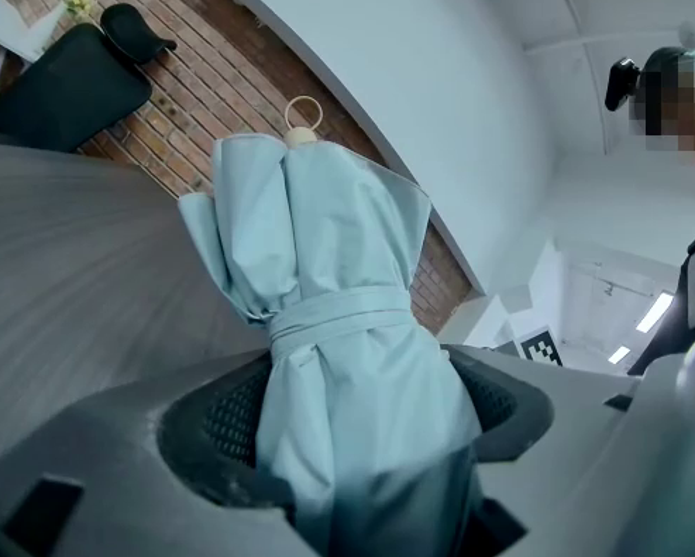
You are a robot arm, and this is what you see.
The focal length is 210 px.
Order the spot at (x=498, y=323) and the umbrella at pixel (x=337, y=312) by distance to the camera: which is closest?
the umbrella at pixel (x=337, y=312)
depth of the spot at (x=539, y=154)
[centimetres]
113.7 cm
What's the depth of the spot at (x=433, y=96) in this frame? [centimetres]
67.6 cm
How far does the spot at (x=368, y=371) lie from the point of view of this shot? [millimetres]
89 mm
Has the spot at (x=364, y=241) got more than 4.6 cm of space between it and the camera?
yes
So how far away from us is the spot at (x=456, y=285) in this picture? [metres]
1.365 m
